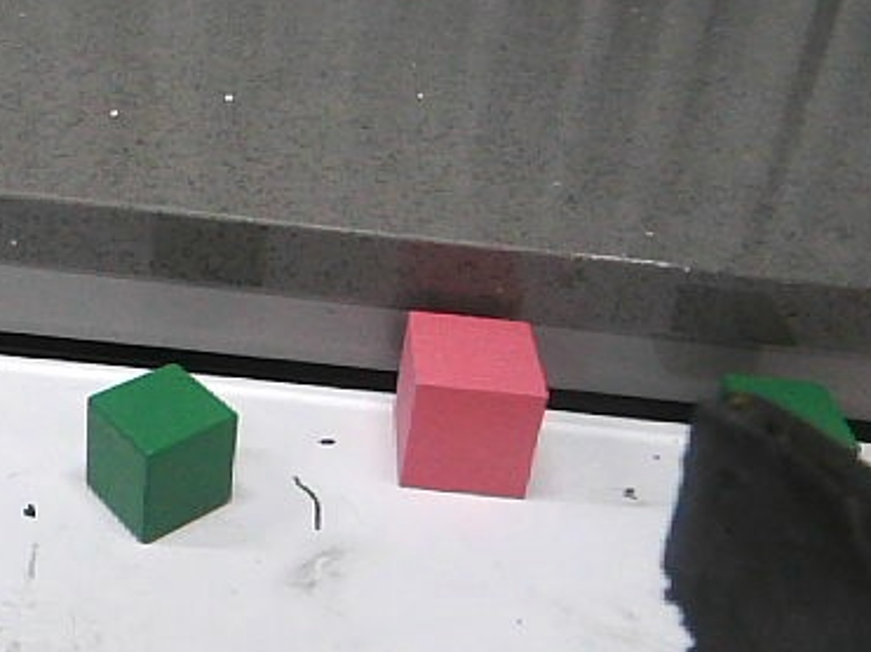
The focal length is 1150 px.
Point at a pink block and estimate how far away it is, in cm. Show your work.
Location: (468, 406)
Opposite edges: (461, 491), (479, 319)
Apparent size = √((479 − 461)² + (491 − 319)²) = 173 px
Physical size ≈ 8.1 cm
Distance = focal length × physical size ÷ apparent size = 1150 × 8.1 ÷ 173 = 53.8 cm
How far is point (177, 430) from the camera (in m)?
0.488
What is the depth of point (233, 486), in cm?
53.1
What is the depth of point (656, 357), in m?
0.588
